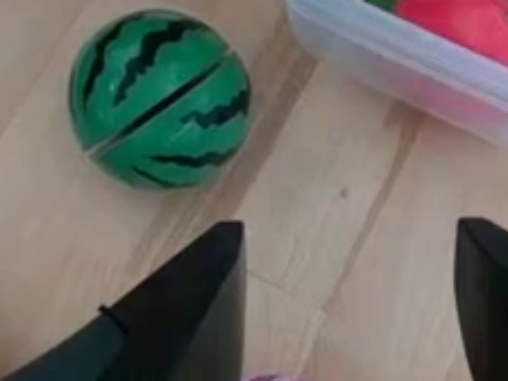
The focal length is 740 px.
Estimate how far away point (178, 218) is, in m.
0.273
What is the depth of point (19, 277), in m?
0.265
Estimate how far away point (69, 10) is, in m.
0.295
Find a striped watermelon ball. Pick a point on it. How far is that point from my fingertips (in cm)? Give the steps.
Where the fingertips would meet: at (348, 248), depth: about 10.9 cm
Striped watermelon ball: at (157, 100), depth: about 22.5 cm
Ahead = object depth - fingertip depth = 22.5 - 10.9 = 11.6 cm
Right of the fingertips: about -4.7 cm
Down from the fingertips: about -2.5 cm
Total distance = sqrt(ahead^2 + right^2 + down^2) = sqrt(11.6^2 + (-4.7)^2 + (-2.5)^2) = 12.8 cm
